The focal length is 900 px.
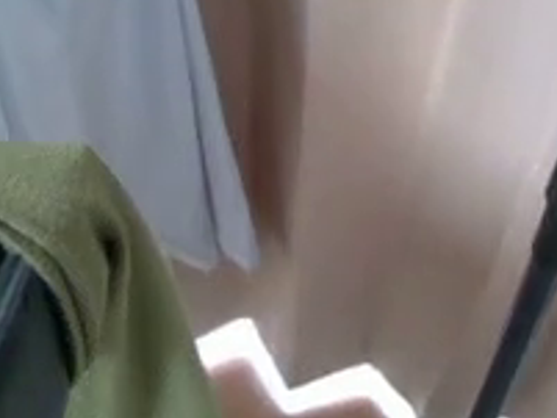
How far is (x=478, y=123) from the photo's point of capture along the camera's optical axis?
732 mm

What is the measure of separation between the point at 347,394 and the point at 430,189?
1.394 feet

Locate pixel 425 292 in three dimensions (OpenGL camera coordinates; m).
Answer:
(0.156, -0.088, -0.936)

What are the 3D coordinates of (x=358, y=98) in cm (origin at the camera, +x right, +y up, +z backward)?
(6.8, 9.1, -74.8)

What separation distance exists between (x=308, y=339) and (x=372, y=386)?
11.6 centimetres

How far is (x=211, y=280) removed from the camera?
103.8cm

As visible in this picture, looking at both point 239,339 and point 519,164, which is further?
point 239,339

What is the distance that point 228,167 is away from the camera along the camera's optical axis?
0.85 metres

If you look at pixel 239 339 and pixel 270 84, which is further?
pixel 239 339

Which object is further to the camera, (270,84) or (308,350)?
(308,350)

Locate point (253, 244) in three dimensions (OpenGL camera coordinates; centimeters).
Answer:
(-2.3, -3.9, -94.3)

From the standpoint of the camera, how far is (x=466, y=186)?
0.79 meters

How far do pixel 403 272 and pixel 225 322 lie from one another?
278 mm

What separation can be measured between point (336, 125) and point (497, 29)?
0.585 ft

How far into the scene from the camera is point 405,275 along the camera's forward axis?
0.92 meters

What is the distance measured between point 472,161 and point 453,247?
124 mm

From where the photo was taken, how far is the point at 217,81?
0.78 metres

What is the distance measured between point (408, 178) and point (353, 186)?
0.184 ft

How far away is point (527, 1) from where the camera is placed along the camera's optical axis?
2.064ft

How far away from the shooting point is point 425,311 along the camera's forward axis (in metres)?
0.96

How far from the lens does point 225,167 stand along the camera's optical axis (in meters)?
0.85
